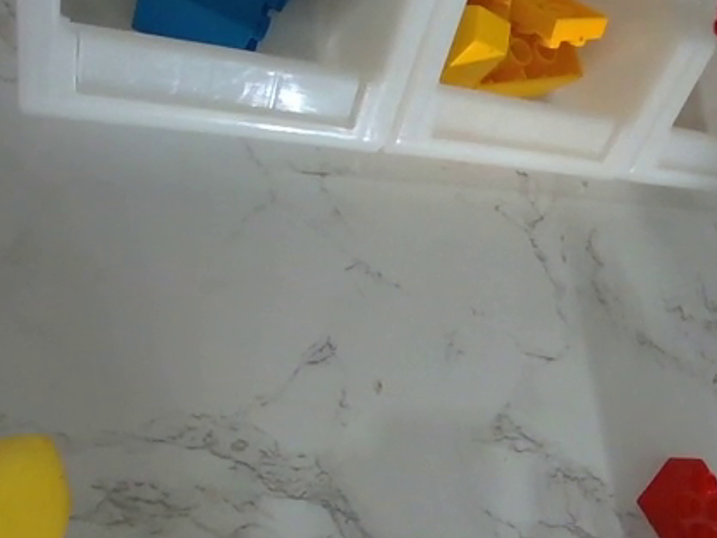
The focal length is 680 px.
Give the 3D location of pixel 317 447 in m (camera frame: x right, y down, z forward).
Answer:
(-0.015, 0.065, 0.247)

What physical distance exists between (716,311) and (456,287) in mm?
167

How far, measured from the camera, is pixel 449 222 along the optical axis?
29.2 centimetres

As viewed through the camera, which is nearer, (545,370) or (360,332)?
(360,332)

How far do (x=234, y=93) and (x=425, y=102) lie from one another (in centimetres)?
6.8

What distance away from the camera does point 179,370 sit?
23.2 centimetres

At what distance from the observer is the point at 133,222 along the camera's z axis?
0.237 metres

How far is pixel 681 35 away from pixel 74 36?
8.82 inches

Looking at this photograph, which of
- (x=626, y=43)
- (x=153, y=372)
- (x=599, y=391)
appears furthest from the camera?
(x=599, y=391)

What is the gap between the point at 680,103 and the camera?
282mm

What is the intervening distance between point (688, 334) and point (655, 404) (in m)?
0.047

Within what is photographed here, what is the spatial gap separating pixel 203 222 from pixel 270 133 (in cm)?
4.2

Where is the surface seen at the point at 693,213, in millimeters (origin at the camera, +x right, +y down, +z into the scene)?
(186, -30, 362)

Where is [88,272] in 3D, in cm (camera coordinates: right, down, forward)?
(-8.9, 0.1, 22.7)

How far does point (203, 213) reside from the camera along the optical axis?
9.75 inches

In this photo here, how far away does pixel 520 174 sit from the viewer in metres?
0.315

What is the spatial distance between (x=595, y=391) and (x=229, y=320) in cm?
17.3

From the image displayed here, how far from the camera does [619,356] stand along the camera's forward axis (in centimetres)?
31.8

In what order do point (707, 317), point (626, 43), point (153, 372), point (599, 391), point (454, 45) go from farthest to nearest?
point (707, 317) > point (599, 391) > point (626, 43) > point (454, 45) > point (153, 372)

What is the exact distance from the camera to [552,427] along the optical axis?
0.958 feet

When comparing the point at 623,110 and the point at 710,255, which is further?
the point at 710,255

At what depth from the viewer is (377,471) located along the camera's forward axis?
10.01 inches

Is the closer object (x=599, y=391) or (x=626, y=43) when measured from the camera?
(x=626, y=43)
